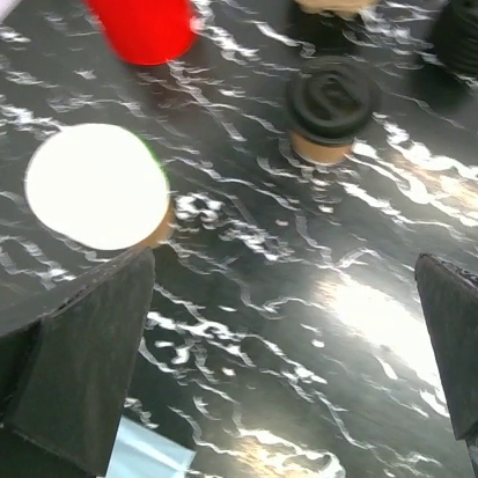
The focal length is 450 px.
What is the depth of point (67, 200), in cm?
32.8
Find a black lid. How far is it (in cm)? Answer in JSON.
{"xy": [331, 95], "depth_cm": 40.2}
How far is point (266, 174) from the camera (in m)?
0.488
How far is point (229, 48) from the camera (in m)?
0.527
